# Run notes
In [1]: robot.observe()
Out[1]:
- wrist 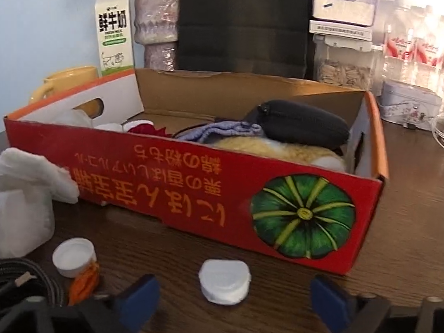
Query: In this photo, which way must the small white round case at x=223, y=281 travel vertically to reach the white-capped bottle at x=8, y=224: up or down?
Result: up
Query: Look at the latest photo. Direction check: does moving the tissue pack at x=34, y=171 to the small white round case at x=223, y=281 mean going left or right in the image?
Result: right
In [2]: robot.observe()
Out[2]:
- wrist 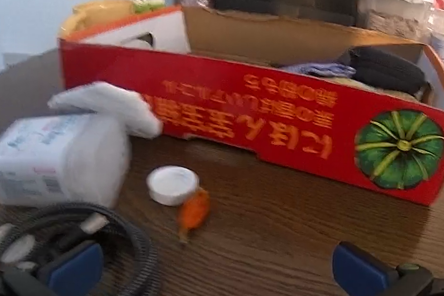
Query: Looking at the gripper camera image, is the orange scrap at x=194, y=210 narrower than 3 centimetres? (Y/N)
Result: Y
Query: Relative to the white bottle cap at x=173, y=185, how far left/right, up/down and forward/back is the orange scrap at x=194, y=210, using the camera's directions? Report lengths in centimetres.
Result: 1.5 centimetres right, 1.3 centimetres down, 1.9 centimetres back
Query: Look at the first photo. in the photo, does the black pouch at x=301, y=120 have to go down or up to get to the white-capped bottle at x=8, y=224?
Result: down
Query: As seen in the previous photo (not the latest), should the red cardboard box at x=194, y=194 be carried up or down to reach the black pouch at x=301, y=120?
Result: up
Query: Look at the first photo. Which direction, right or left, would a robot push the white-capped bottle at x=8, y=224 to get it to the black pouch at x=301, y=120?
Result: right
